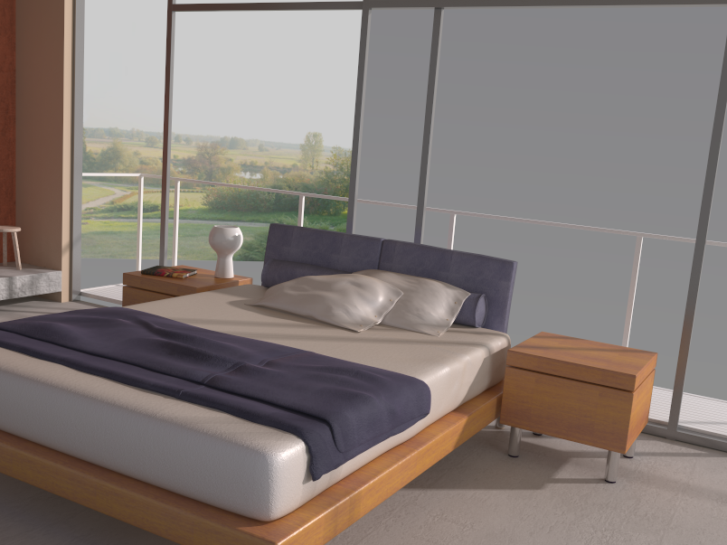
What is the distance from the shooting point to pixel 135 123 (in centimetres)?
2284

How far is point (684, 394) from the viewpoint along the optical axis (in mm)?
5180

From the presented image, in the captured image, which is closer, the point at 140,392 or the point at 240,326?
the point at 140,392

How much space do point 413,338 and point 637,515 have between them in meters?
1.32

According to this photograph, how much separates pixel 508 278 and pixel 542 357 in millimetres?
678

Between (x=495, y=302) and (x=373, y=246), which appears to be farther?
(x=373, y=246)

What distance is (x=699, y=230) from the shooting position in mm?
4330

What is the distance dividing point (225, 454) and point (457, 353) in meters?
1.56

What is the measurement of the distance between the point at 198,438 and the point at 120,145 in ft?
70.8

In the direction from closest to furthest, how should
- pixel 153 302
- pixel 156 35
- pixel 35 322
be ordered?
pixel 35 322
pixel 153 302
pixel 156 35

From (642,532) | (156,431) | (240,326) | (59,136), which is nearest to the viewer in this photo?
(156,431)

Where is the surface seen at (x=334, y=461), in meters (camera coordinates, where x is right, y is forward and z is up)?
(-0.10, 2.69, -0.64)

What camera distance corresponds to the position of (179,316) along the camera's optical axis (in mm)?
4121

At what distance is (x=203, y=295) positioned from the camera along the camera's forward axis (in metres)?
4.69

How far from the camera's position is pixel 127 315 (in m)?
3.92

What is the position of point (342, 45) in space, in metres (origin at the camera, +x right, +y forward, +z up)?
(-0.64, 24.56, 6.90)

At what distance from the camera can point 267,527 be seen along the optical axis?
2510 mm

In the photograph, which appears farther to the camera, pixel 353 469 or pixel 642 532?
pixel 642 532

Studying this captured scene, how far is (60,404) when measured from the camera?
289cm

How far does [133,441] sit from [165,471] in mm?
159

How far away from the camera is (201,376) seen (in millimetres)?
3039

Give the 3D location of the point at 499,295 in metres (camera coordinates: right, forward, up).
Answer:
(0.76, 4.46, -0.13)

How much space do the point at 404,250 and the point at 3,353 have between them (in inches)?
91.3
